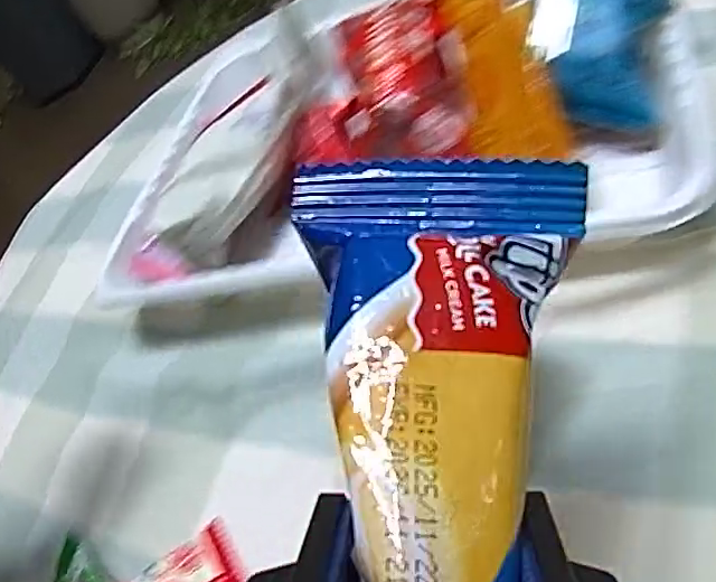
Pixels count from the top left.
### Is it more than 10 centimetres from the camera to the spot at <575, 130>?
yes

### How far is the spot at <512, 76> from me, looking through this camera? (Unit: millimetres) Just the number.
243

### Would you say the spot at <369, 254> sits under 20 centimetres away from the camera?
yes

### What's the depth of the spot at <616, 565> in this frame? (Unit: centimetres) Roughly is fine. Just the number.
16

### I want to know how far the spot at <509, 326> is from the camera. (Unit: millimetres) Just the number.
104

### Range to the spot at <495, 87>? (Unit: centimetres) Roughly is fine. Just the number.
25

